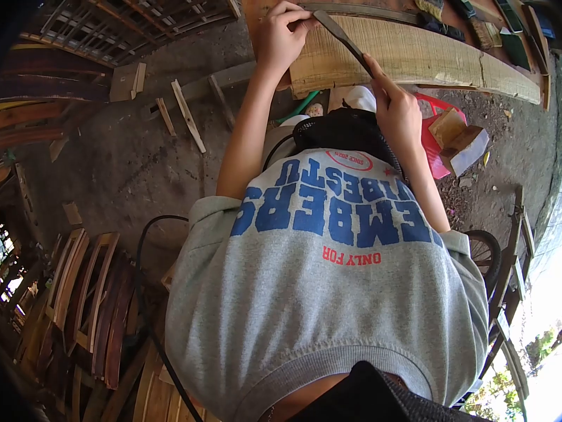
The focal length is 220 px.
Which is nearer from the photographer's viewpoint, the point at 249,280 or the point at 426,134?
the point at 249,280

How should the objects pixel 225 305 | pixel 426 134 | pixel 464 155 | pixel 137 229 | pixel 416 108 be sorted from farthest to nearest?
1. pixel 137 229
2. pixel 426 134
3. pixel 464 155
4. pixel 416 108
5. pixel 225 305

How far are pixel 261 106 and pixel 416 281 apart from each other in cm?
27.8

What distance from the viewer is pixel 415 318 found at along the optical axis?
14.2cm

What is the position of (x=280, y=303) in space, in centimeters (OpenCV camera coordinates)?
(-0.1, 7.3, 15.9)

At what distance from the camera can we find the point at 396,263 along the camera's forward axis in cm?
17.3

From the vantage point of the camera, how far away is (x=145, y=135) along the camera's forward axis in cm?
122.3

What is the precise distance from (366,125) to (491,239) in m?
1.401

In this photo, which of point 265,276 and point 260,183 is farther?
point 260,183

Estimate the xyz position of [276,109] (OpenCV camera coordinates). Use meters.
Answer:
(-0.034, -0.574, 1.127)

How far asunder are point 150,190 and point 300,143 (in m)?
1.485

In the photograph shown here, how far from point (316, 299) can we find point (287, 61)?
28.6 cm

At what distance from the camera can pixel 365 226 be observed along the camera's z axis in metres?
0.215

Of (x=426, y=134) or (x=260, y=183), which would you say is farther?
(x=426, y=134)

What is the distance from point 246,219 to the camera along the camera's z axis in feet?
0.653

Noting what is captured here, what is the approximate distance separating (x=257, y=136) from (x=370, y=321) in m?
0.273

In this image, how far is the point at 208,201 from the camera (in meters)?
0.292

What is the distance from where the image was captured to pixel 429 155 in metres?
0.724

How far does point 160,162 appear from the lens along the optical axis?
1.313 meters

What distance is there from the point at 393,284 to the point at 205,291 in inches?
6.67

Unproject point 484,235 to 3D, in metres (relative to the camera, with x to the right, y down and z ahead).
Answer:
(1.373, 0.164, 0.955)

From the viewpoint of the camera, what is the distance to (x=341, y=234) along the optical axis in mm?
203

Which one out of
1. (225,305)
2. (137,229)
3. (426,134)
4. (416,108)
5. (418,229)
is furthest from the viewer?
(137,229)
